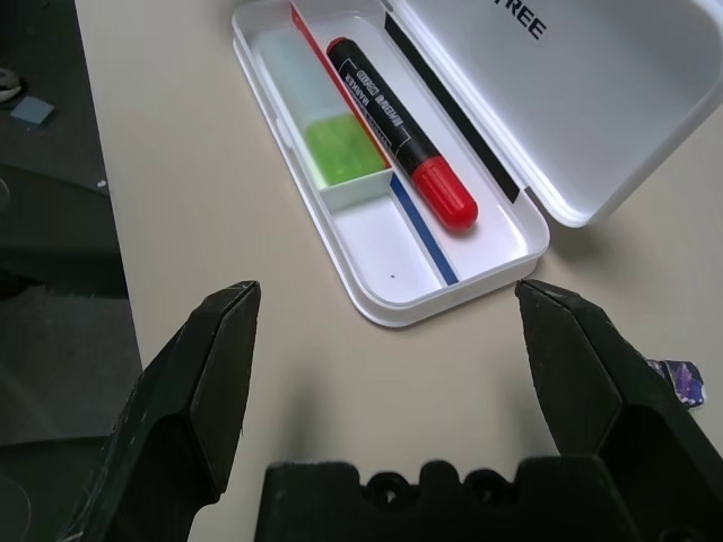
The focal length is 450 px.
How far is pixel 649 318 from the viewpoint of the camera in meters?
0.178

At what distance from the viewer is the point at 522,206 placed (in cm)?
19.1

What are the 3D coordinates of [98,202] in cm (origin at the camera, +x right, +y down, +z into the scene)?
(-23.8, -6.3, 41.2)

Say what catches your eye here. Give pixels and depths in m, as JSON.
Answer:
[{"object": "case lid", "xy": [588, 102], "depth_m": 0.158}]

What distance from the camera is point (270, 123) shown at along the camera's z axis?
21.5cm

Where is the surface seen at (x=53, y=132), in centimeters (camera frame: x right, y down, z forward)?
(-77.2, -35.3, 113.0)

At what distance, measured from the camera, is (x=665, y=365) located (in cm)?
15.4

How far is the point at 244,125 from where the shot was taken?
21.5 cm

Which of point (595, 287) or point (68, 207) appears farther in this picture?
point (68, 207)

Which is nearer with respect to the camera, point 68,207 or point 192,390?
point 192,390

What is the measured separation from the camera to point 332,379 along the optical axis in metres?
0.158

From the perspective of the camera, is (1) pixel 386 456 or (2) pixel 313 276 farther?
(2) pixel 313 276

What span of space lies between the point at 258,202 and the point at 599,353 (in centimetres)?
14.7

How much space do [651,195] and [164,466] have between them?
0.233 m

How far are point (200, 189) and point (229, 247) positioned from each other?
34mm

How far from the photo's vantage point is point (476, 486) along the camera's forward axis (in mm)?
62

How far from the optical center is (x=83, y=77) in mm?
1239

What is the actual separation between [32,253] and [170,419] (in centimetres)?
35.4
